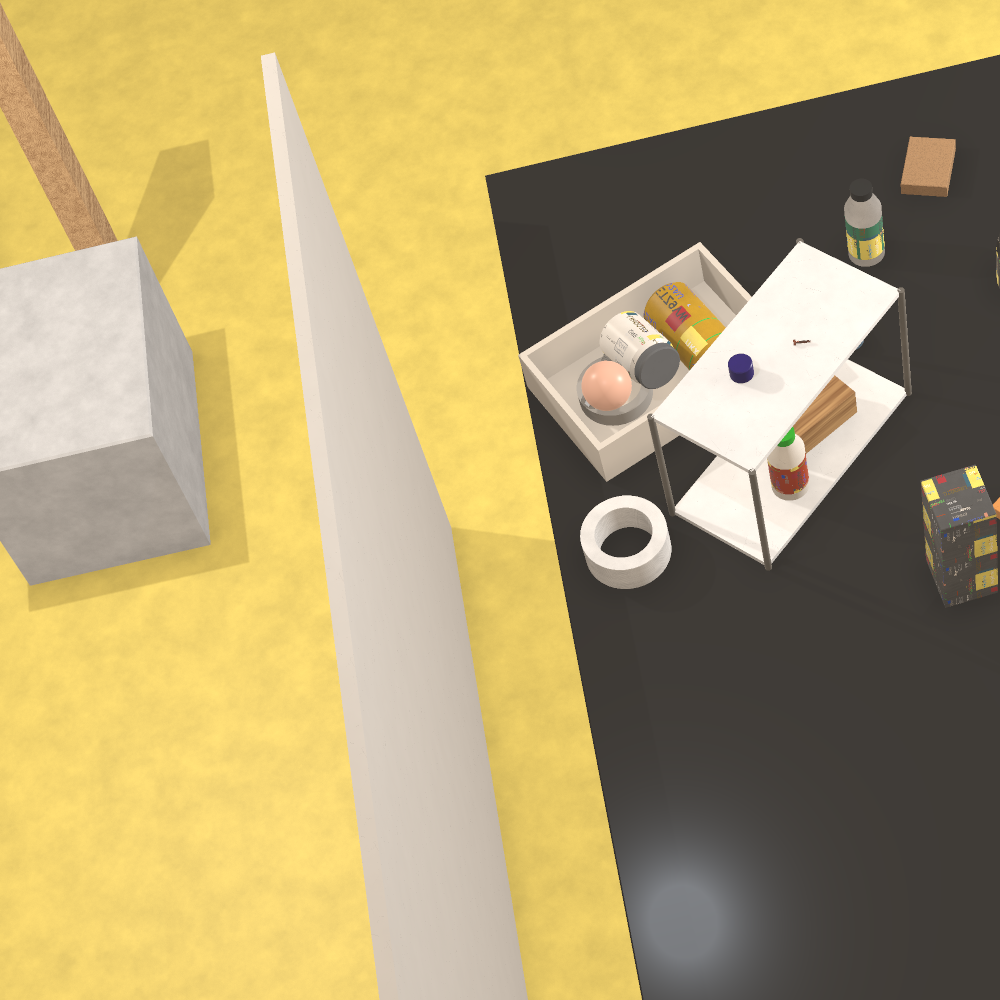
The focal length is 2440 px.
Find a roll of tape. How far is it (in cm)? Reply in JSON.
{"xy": [617, 519], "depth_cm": 319.7}
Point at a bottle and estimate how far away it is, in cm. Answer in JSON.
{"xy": [789, 468], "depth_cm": 312.1}
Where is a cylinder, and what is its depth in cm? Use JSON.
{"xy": [741, 368], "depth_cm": 301.4}
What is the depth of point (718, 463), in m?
3.235
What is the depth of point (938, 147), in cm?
343.7
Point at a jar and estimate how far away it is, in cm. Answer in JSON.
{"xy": [683, 321], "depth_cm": 328.6}
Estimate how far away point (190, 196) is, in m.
4.900
